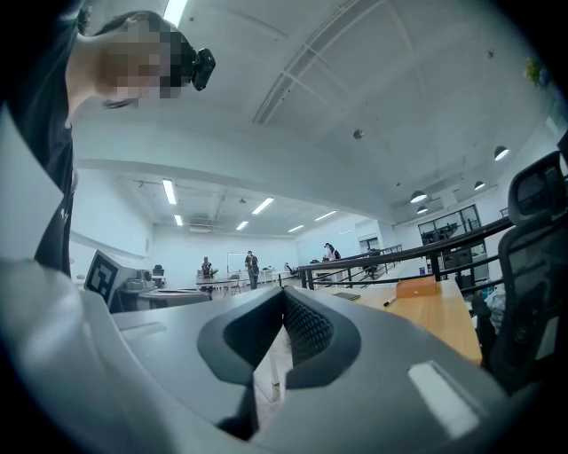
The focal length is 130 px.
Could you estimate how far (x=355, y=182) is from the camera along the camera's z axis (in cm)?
370.5

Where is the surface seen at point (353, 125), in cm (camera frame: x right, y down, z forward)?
(153.0, -211.9, 238.7)

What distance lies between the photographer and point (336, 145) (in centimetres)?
295.6

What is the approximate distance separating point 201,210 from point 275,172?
4378mm

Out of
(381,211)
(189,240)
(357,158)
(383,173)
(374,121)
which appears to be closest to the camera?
(374,121)

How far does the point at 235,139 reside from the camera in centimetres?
180.6

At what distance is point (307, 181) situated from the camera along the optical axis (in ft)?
8.087

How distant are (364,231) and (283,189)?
5005 millimetres

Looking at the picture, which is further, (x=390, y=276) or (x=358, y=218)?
(x=358, y=218)

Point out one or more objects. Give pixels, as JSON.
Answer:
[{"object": "box", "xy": [416, 288]}]

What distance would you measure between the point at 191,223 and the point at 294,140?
557.4 cm

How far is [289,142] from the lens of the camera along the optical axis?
246.7 cm

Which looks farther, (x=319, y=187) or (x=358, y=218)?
(x=358, y=218)

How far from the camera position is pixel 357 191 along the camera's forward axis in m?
3.631

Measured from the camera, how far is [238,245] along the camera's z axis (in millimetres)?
6446

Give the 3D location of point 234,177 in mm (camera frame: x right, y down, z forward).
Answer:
(-649, -573, 1653)

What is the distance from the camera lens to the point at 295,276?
20.830ft

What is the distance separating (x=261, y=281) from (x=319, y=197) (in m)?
5.119
